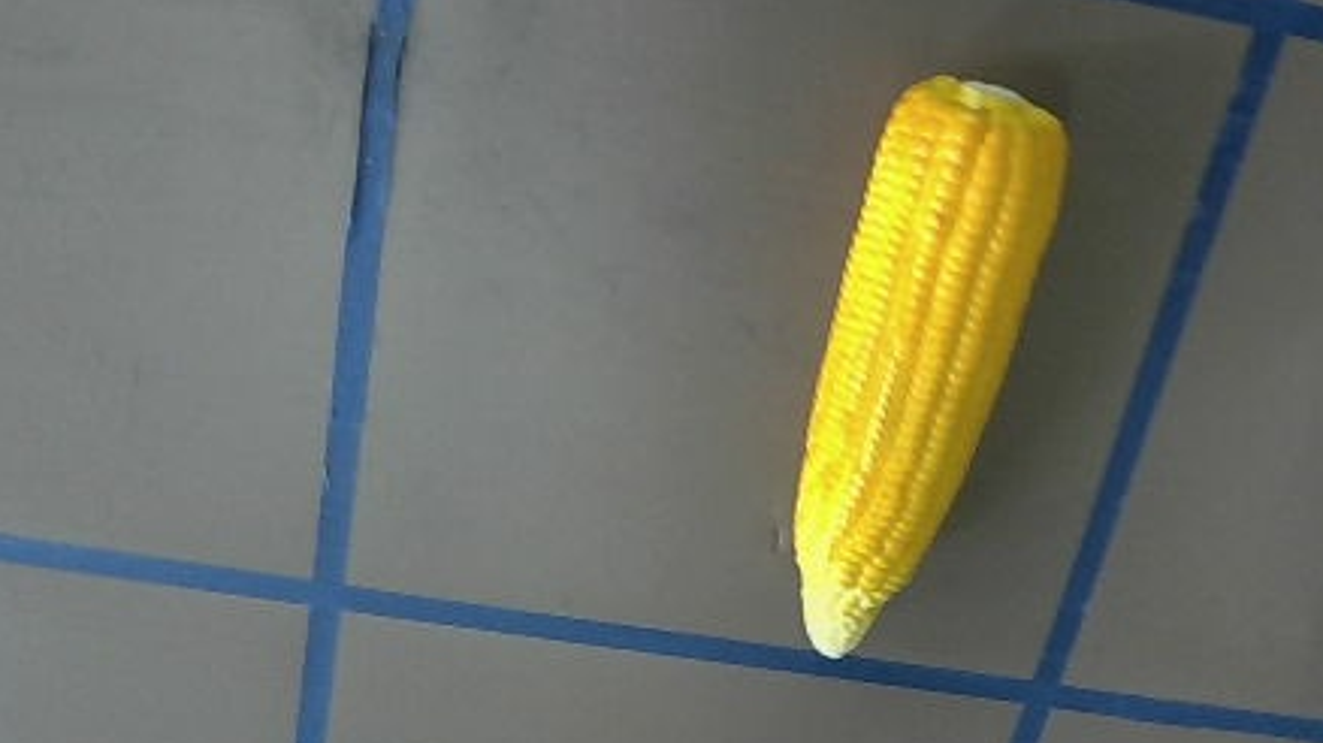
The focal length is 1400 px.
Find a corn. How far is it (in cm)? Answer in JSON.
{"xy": [968, 173], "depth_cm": 36.5}
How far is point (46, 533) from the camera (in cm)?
44.3
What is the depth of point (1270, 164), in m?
0.418
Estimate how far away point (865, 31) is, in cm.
39.7
